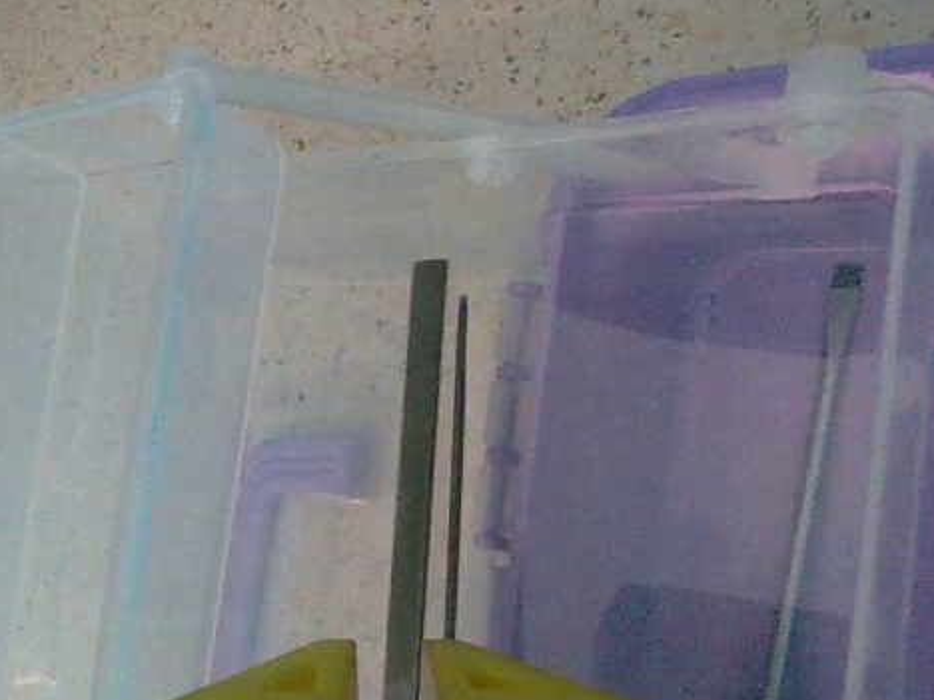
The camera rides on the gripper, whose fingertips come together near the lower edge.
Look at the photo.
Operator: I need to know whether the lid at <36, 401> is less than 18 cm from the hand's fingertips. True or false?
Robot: True.
